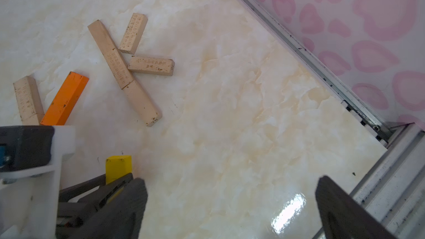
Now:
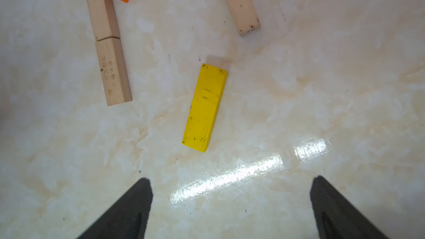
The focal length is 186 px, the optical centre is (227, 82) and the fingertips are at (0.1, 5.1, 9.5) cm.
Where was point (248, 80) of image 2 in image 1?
[160, 156]
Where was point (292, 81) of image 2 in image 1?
[191, 146]
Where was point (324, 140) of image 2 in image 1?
[222, 181]
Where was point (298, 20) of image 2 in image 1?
[185, 105]
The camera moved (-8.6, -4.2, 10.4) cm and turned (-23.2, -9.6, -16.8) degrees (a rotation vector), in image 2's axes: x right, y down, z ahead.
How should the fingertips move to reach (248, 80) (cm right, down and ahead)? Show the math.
Same point in image 1: (160, 156)
Lens distortion: small
Corrected for the turn = (160, 156) rotated by (23.2, 9.6, 16.8) degrees = (190, 61)
Shift in x = 190 − 248 = -58 px
Pixels from centre = 190 − 227 = -37 px
Depth = (focal length × move right − pixels from centre × move ahead) / shift = (186 × (-8.6) − (-37) × 10.4) / (-58) = (-1599.6 − (-384.8)) / (-58) = -1214.8 / (-58) = 20.9 cm
Right of the camera = (x − centre x) × depth / focal length = (248 − 227) × 20.9 / 186 = 2.4 cm
Down from the camera = (y − centre y) × depth / focal length = (80 − 82) × 20.9 / 186 = -0.2 cm
From the fingertips = (right, down, depth) − fingertips = (2.4, -0.2, 20.9) − (0.1, 5.1, 9.5) = (2.3, -5.3, 11.4) cm
Between the fingers? no
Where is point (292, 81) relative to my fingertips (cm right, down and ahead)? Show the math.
Same point in image 1: (191, 146)
Lens distortion: small
Corrected for the turn = (191, 146) rotated by (23.2, 9.6, 16.8) degrees = (218, 61)
Shift in x = 218 − 292 = -74 px
Pixels from centre = 218 − 227 = -9 px
Depth = (focal length × move right − pixels from centre × move ahead) / shift = (186 × (-8.6) − (-9) × 10.4) / (-74) = (-1599.6 − (-93.6)) / (-74) = -1506 / (-74) = 20.4 cm
Right of the camera = (x − centre x) × depth / focal length = (292 − 227) × 20.4 / 186 = 7.1 cm
Down from the camera = (y − centre y) × depth / focal length = (81 − 82) × 20.4 / 186 = -0.1 cm
From the fingertips = (right, down, depth) − fingertips = (7.1, -0.1, 20.4) − (0.1, 5.1, 9.5) = (7.0, -5.2, 10.9) cm
Between the fingers? no
